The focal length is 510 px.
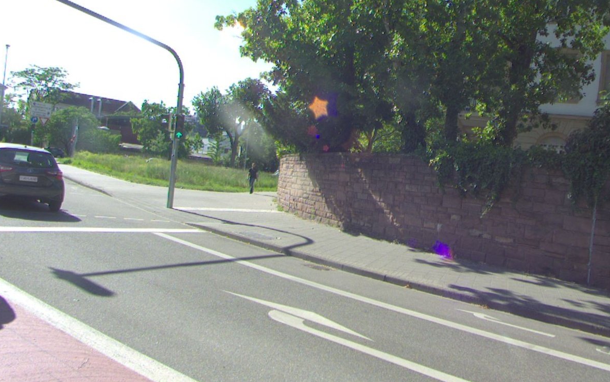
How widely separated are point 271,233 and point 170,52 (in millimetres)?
7763

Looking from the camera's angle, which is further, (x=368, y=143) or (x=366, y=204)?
(x=368, y=143)

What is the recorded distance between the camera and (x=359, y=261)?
1044 centimetres

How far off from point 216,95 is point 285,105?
43.0 m

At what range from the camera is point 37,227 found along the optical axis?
10661 millimetres

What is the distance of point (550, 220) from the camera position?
33.5 feet

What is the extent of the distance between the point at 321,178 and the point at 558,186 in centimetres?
900

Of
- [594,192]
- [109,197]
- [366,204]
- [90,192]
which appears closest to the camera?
[594,192]

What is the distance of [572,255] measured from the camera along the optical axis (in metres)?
9.87

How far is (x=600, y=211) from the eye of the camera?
9.51 m

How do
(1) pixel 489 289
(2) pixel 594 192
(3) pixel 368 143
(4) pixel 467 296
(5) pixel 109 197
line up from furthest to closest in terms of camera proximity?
(3) pixel 368 143 → (5) pixel 109 197 → (2) pixel 594 192 → (1) pixel 489 289 → (4) pixel 467 296

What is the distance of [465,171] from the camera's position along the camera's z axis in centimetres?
1185

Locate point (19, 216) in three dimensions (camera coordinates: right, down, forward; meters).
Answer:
(-6.26, 0.55, 11.97)

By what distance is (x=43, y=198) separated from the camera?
41.9ft

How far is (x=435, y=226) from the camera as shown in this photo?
1260 centimetres

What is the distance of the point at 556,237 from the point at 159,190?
20204 millimetres

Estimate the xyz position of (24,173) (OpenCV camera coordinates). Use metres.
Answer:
(-6.43, -0.39, 12.50)

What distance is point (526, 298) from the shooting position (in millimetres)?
8271

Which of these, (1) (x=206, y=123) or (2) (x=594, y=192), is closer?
(2) (x=594, y=192)

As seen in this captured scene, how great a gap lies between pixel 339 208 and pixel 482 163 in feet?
19.6

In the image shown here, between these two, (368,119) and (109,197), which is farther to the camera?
(109,197)

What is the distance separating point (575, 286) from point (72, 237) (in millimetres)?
9584

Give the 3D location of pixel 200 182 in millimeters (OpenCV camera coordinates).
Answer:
(-6055, -492, 30648)
